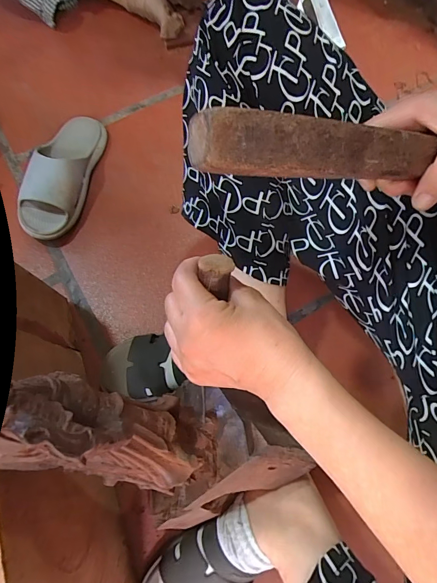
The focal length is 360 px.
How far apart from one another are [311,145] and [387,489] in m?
0.208

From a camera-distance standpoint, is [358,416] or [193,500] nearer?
[358,416]

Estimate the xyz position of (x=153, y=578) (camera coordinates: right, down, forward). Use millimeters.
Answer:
(-75, 332, 416)

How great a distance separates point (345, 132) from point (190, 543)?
0.440 meters

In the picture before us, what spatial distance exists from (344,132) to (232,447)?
0.274 meters

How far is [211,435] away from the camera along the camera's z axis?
0.349 metres

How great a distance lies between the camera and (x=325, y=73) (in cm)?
33.9

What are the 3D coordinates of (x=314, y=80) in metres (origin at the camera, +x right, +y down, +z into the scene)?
(0.090, -0.197, 0.335)

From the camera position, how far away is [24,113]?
72.1 cm

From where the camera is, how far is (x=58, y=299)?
0.520 m

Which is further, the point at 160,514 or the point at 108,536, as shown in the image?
the point at 108,536

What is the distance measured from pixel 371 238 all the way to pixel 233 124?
0.214 m

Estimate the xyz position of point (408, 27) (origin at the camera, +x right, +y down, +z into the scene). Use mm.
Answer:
(433, -601, 819)

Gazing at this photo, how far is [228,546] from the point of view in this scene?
37.5 cm

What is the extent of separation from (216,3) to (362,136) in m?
0.244

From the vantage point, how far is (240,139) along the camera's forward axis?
0.654ft

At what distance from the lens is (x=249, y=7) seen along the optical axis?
0.341 meters

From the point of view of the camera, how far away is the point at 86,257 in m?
0.594

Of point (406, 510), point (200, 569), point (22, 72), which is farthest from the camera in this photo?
point (22, 72)

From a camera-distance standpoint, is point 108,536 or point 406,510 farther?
point 108,536

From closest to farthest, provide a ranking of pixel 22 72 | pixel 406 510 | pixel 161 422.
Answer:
pixel 406 510
pixel 161 422
pixel 22 72

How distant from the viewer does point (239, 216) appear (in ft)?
1.292

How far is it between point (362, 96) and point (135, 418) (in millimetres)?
364
